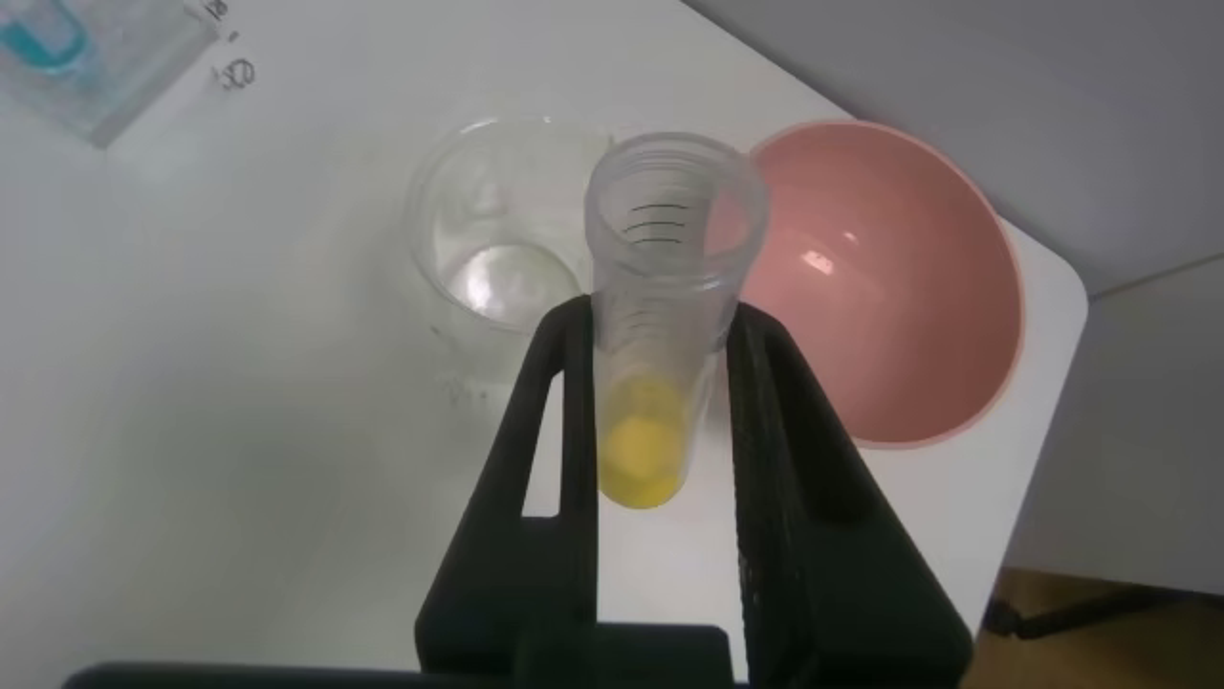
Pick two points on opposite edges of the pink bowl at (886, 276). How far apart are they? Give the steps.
True size ≈ 14.8 cm
Opposite edges: (775, 135), (988, 406)
Size in the image = √((988 - 775)² + (406 - 135)²) = 345 px
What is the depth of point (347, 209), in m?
0.30
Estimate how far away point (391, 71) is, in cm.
32.4
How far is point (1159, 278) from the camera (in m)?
0.36
